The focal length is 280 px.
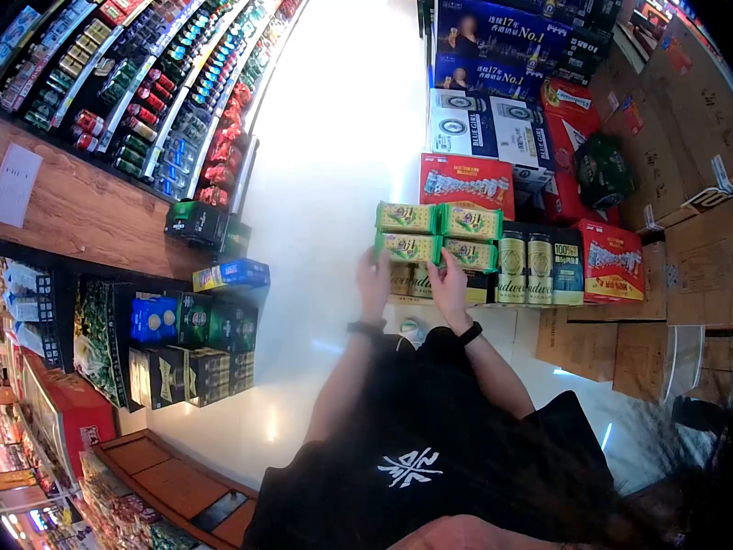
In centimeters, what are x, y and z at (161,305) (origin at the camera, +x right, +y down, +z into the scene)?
(-93.6, 14.2, 103.9)

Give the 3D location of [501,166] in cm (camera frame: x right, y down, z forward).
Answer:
(40.1, -31.9, 71.8)

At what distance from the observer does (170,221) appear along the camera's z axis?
4.090 feet

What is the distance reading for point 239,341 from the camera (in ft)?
4.582

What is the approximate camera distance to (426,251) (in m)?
0.571

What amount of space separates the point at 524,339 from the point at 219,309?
1681 mm

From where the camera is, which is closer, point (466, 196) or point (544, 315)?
point (466, 196)

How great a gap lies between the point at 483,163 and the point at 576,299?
45.9 cm

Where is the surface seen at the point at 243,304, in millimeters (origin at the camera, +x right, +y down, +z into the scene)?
(-668, 160, 1423)

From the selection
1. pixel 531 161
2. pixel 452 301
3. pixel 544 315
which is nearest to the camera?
pixel 452 301

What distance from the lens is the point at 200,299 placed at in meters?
1.294

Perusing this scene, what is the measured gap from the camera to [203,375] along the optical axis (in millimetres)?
1106

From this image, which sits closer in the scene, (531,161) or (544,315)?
(531,161)

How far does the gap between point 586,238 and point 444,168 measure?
17.80 inches

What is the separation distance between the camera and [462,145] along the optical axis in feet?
2.416

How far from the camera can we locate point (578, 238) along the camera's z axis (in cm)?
59.7

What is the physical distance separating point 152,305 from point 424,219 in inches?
46.04

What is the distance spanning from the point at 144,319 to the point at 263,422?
94.8cm

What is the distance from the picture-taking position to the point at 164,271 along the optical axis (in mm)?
1280

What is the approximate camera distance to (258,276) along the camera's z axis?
4.963 feet

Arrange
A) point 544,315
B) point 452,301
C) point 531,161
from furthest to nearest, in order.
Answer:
1. point 544,315
2. point 531,161
3. point 452,301

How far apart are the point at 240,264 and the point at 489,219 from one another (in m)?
1.273
